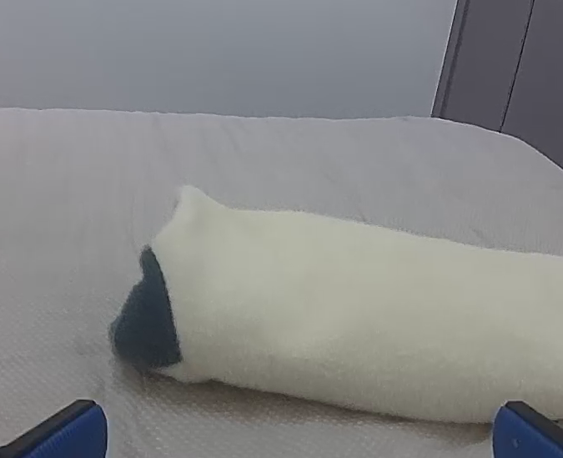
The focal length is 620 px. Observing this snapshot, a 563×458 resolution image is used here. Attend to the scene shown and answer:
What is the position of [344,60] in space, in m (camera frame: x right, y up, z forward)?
(0.215, 0.593, 2.127)

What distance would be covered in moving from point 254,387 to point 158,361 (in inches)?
3.28

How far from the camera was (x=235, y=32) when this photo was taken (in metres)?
1.97

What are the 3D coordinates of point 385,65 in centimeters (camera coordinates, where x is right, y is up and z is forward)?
(37.1, 59.5, 218.3)

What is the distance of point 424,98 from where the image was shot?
2289 mm

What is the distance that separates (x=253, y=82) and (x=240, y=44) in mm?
140

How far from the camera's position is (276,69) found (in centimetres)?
207.4

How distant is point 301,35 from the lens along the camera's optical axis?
2044mm

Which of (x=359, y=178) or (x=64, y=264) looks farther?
(x=359, y=178)

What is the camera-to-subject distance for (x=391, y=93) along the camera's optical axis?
2.24 metres

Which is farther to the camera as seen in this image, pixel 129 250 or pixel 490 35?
pixel 490 35

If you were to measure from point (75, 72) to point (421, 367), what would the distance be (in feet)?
5.48

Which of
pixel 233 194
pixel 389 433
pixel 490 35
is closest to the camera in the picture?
pixel 389 433

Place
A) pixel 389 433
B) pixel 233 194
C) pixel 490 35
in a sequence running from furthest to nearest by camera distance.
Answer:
pixel 490 35
pixel 233 194
pixel 389 433

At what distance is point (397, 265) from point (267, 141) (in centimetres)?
42.3

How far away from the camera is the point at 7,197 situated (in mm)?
677

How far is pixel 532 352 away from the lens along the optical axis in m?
0.54

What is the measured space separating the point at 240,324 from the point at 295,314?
0.05 meters

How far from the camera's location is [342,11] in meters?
2.04

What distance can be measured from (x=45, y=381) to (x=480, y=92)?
1924 mm

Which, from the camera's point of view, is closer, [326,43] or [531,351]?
[531,351]

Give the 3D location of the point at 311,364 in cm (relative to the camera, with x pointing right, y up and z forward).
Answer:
(2.5, -11.3, 51.0)

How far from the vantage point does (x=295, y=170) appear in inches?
34.19
